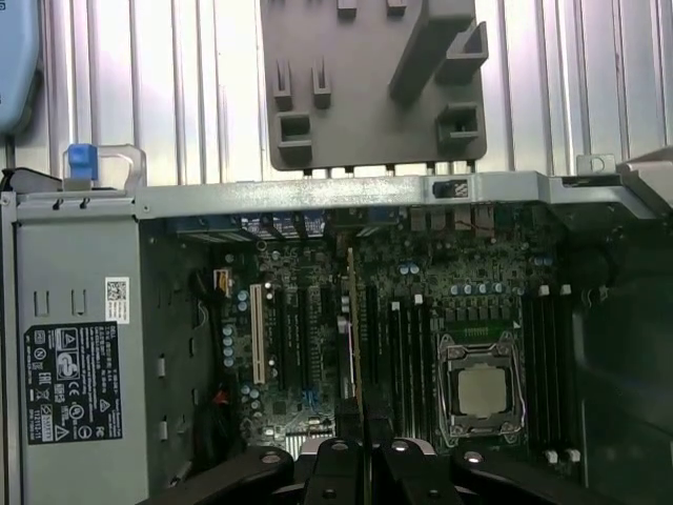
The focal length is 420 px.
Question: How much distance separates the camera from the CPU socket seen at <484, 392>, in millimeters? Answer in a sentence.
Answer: The camera sees the CPU socket seen at <484, 392> at a depth of 372 millimeters.

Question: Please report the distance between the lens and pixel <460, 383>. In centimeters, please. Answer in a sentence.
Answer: Pixel <460, 383> lies at roughly 37.1 centimeters from the camera.

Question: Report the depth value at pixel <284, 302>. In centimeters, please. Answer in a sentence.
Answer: Pixel <284, 302> appears at a camera distance of 37.3 centimeters.

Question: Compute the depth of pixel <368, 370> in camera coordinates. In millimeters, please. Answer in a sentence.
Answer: The range from the camera to pixel <368, 370> is 372 millimeters.

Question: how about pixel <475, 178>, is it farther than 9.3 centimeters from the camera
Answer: yes

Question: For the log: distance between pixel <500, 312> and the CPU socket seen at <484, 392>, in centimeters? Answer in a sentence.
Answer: Pixel <500, 312> and the CPU socket seen at <484, 392> sit about 7.3 centimeters from each other.

